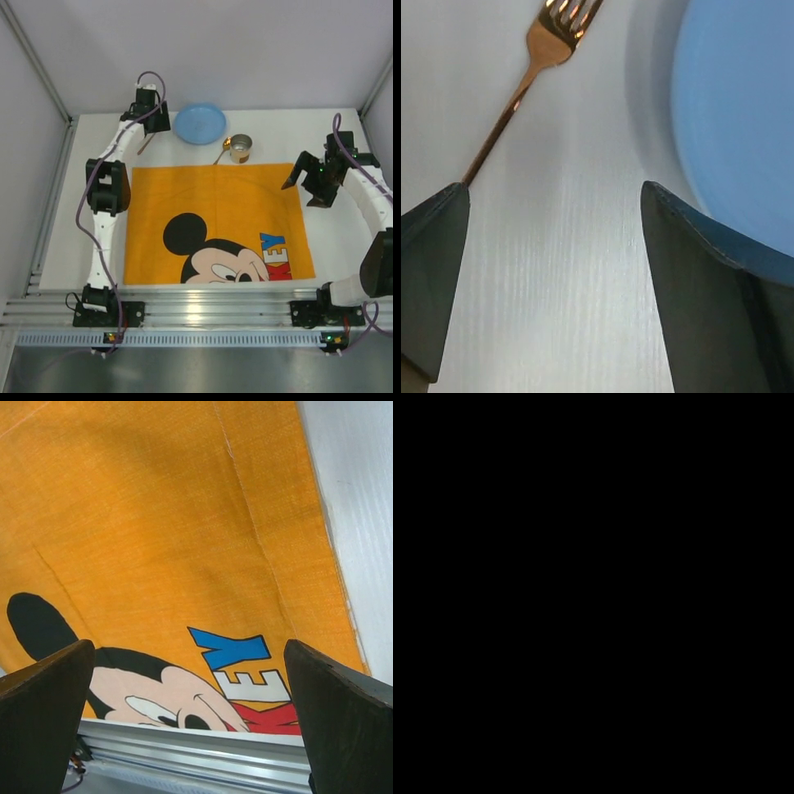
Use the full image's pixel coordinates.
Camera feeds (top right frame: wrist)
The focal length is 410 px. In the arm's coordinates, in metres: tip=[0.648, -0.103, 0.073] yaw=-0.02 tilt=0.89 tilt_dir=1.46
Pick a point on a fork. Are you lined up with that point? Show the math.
Fork: pixel (551, 45)
Spot straight below the gripper: (543, 181)
Offset right in the picture ≈ 0.003 m
Offset up in the picture ≈ 0.064 m
Picture right, in the arm's axes = (cos(yaw), sin(yaw)) = (cos(-0.02), sin(-0.02)) = (1.000, -0.020)
Picture up, in the arm's axes = (-sin(yaw), cos(yaw)) = (0.020, 1.000)
Move = offset right × picture right + offset up × picture up = 0.003 × (1.000, -0.020) + 0.064 × (0.020, 1.000) = (0.004, 0.064) m
New position = tip + move = (0.648, -0.103) + (0.004, 0.064) = (0.652, -0.039) m
Length of the move = √(0.004² + 0.064²) = 0.064 m
Lined up (within 0.02 m)? 0.064 ≥ 0.02, so no
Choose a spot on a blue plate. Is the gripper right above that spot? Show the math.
Blue plate: pixel (777, 98)
Spot straight below the gripper: (543, 181)
Offset right in the picture ≈ 0.116 m
Offset up in the picture ≈ 0.040 m
Picture right, in the arm's axes = (cos(yaw), sin(yaw)) = (cos(-0.02), sin(-0.02)) = (1.000, -0.020)
Picture up, in the arm's axes = (-sin(yaw), cos(yaw)) = (0.020, 1.000)
Move = offset right × picture right + offset up × picture up = 0.116 × (1.000, -0.020) + 0.040 × (0.020, 1.000) = (0.117, 0.038) m
New position = tip + move = (0.648, -0.103) + (0.117, 0.038) = (0.765, -0.065) m
Length of the move = √(0.117² + 0.038²) = 0.123 m
Lined up (within 0.02 m)? 0.123 ≥ 0.02, so no
